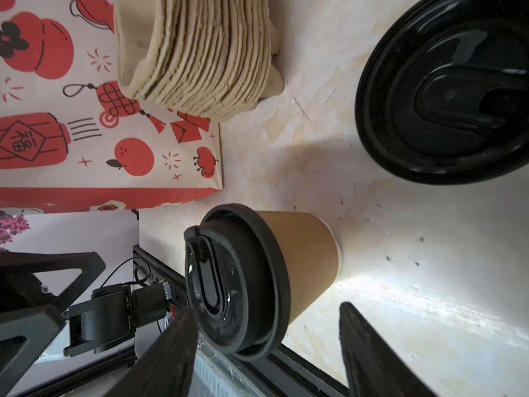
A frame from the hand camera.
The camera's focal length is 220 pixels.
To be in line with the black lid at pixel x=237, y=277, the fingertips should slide 17mm to the left.
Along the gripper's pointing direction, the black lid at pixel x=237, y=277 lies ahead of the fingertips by 23mm.
